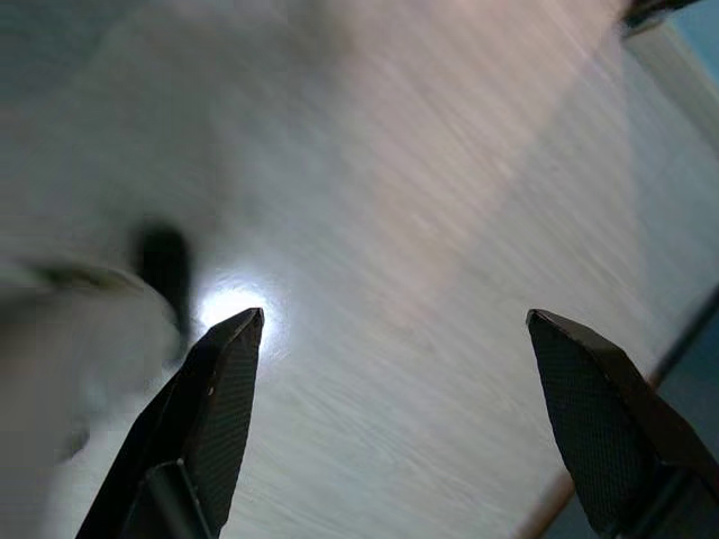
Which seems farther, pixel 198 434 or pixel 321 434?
pixel 321 434

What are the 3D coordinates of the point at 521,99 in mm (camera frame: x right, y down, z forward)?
(219, -224, 616)

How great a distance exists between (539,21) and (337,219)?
1.244ft

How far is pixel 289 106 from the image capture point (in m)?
0.546

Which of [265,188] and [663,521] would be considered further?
[265,188]

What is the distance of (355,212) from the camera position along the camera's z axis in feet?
1.914

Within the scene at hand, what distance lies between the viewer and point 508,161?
623mm

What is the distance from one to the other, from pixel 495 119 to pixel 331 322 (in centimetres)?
34.9

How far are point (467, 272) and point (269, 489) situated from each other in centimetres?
39.7

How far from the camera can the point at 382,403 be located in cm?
63.2

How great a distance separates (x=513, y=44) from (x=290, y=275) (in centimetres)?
42.2

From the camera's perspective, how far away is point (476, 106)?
0.601 meters

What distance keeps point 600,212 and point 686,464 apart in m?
0.688

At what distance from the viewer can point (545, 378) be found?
4.23 inches

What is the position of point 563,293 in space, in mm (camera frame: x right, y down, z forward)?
(300, 43, 671)

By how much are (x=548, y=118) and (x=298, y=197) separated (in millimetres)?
364

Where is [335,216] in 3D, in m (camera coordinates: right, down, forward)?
(-0.031, -0.061, 0.578)

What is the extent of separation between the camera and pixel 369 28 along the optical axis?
1.824 ft

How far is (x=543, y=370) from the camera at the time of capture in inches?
4.27

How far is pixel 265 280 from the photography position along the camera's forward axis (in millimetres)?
566

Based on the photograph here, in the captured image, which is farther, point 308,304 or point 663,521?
point 308,304
